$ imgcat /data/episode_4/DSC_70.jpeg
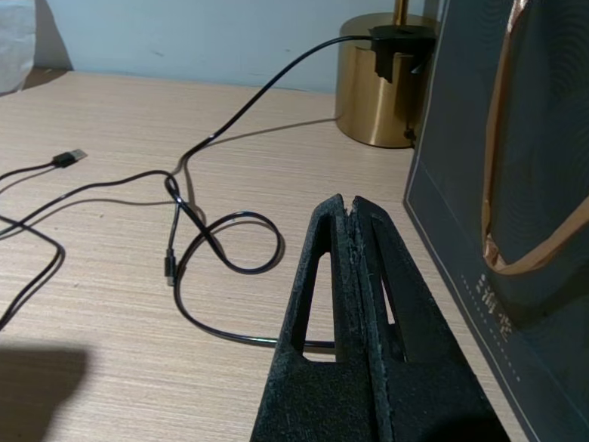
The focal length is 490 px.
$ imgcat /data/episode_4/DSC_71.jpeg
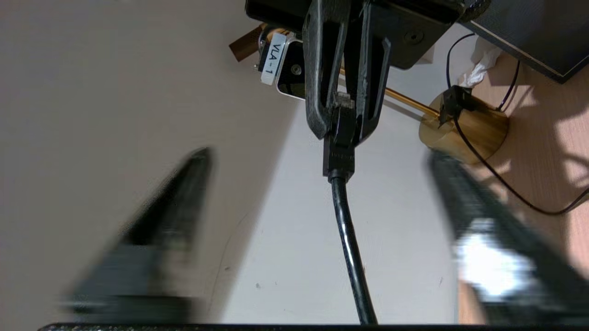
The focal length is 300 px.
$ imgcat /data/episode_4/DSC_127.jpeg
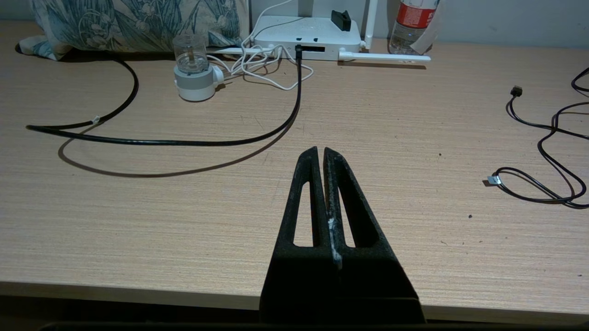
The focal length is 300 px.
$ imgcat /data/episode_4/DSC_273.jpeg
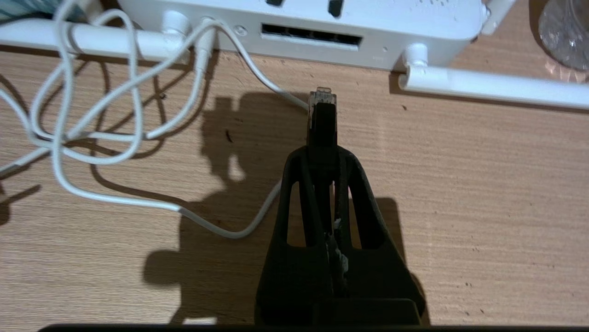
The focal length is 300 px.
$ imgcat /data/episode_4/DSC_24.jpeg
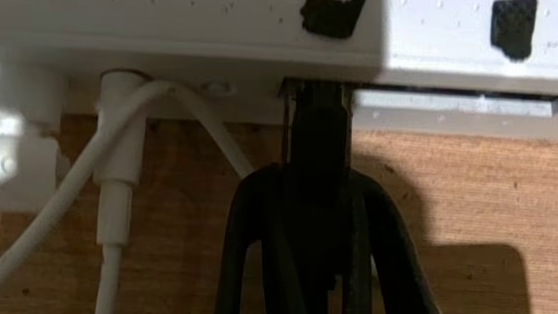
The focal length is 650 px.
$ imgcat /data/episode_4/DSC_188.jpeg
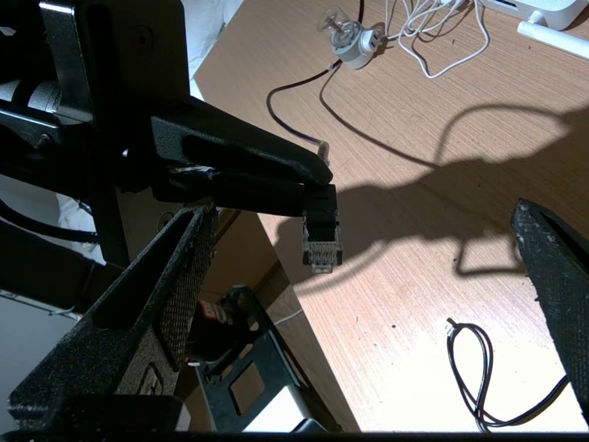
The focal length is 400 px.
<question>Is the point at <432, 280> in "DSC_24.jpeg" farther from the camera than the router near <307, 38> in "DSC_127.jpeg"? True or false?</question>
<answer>False</answer>
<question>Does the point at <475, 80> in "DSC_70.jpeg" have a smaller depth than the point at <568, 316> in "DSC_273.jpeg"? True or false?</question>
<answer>False</answer>
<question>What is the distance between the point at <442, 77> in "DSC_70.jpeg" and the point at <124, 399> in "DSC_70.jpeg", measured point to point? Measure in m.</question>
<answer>About 0.315 meters</answer>
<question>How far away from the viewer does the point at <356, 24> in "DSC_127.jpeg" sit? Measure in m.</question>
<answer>About 0.613 meters</answer>
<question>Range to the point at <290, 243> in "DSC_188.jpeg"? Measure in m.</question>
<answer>About 0.573 meters</answer>
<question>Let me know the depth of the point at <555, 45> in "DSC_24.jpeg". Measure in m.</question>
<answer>About 0.107 meters</answer>
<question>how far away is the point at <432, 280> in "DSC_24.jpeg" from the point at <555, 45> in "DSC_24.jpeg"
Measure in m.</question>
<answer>About 0.050 meters</answer>
